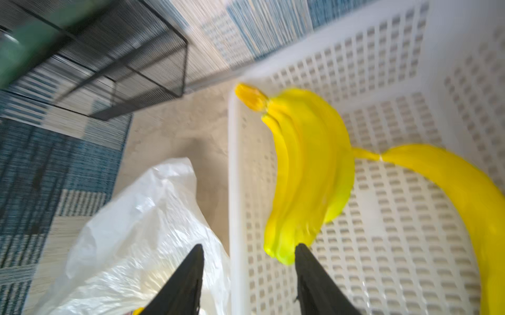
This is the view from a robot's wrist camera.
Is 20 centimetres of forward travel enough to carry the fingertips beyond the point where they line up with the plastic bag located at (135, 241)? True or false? True.
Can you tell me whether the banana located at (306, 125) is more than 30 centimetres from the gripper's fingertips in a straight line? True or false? False.
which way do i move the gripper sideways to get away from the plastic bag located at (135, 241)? right
